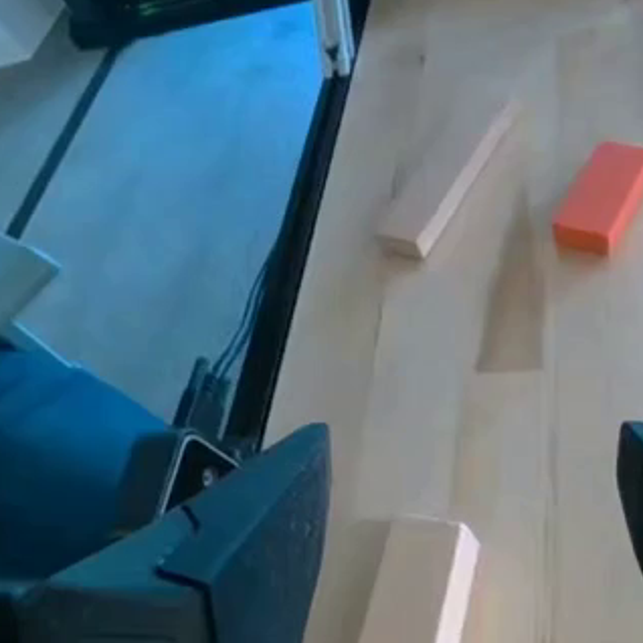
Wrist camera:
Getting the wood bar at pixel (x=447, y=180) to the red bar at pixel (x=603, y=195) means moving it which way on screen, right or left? Right.
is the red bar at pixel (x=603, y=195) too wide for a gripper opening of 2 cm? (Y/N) Y.
